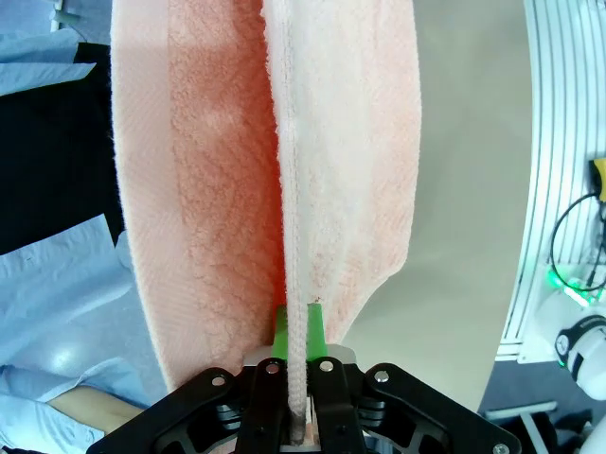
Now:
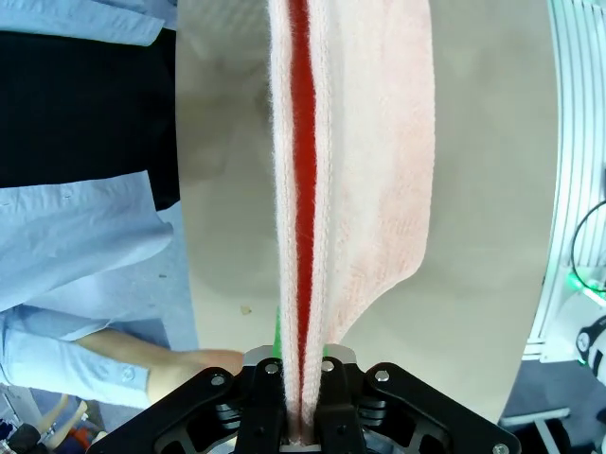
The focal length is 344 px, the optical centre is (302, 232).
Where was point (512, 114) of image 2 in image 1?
[480, 103]
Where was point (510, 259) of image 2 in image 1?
[479, 259]
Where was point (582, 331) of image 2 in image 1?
[562, 333]
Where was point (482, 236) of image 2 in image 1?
[447, 235]
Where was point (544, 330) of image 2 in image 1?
[522, 330]
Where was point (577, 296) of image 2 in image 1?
[557, 295]
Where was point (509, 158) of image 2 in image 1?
[477, 150]
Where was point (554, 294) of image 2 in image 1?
[532, 293]
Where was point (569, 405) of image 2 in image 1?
[555, 399]
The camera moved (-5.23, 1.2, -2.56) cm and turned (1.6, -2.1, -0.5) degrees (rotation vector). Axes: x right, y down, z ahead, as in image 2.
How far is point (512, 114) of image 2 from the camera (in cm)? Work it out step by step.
Same point in image 1: (480, 103)
Lens distortion: too large to triangulate
Depth by eye ≈ 41.1 cm
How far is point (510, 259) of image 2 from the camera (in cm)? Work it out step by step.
Same point in image 1: (479, 259)
Lens distortion: too large to triangulate
Depth by eye ≈ 46.4 cm
